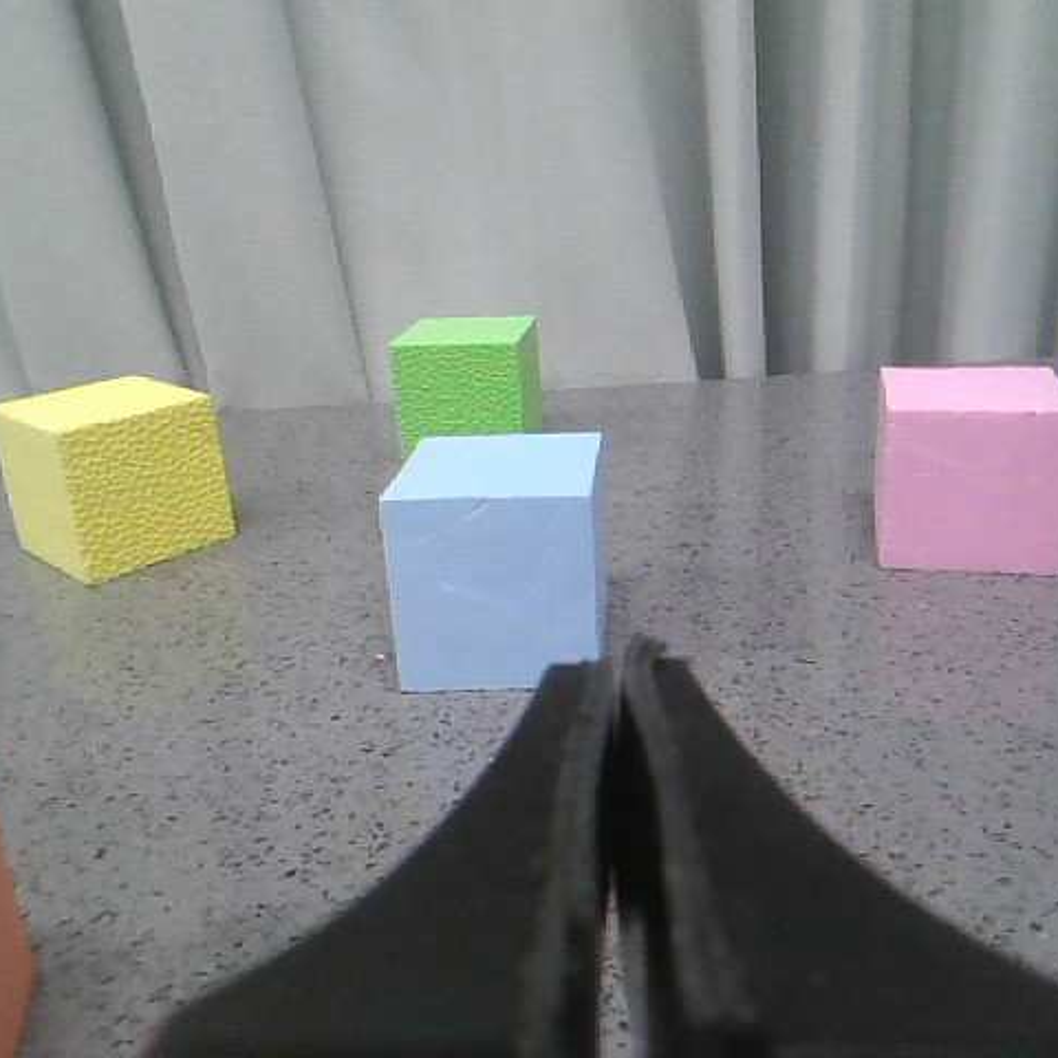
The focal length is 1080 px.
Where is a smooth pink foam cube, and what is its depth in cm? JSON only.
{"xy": [977, 441], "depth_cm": 36.4}
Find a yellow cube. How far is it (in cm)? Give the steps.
Location: (111, 463)
Opposite edges: (9, 501), (220, 455)
Size in the image = sqrt((220 - 9)**2 + (501 - 455)**2) = 216 px
Physical size ~ 8.3 cm
Depth = focal length * physical size / size in the image = 1080 * 8.3 / 216 = 41.5 cm
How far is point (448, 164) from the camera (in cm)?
60.1
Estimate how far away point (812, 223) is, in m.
0.652
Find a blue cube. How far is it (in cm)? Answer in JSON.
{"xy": [492, 519], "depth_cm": 30.0}
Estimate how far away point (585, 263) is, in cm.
62.4
